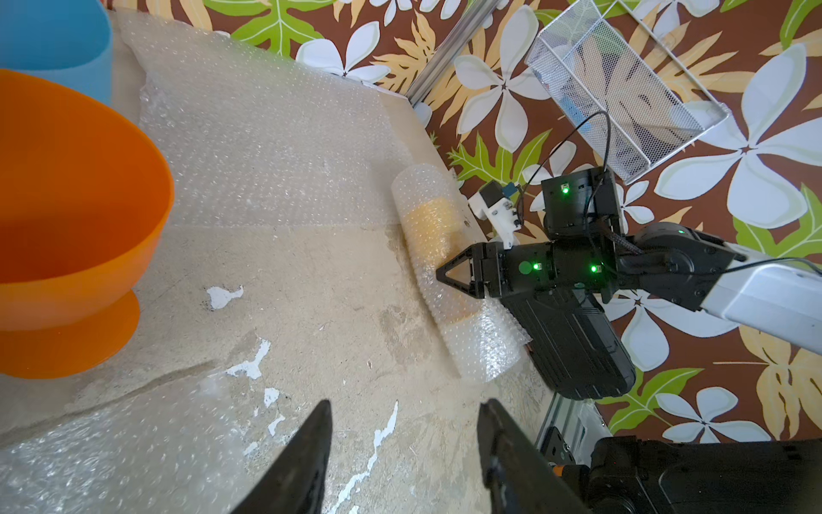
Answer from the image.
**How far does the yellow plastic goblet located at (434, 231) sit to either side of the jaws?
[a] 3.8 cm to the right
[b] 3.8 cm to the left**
[a]

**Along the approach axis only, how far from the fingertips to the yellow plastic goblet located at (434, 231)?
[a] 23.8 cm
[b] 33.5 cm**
[b]

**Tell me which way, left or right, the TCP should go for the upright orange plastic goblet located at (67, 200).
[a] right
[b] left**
[b]

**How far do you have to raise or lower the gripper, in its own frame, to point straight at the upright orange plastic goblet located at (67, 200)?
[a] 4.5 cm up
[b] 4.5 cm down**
[a]

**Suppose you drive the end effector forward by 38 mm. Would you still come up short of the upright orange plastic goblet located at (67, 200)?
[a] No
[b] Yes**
[b]

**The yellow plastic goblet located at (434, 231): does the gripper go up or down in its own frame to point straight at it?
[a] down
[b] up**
[a]

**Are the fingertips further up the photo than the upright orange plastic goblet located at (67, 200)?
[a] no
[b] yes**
[a]

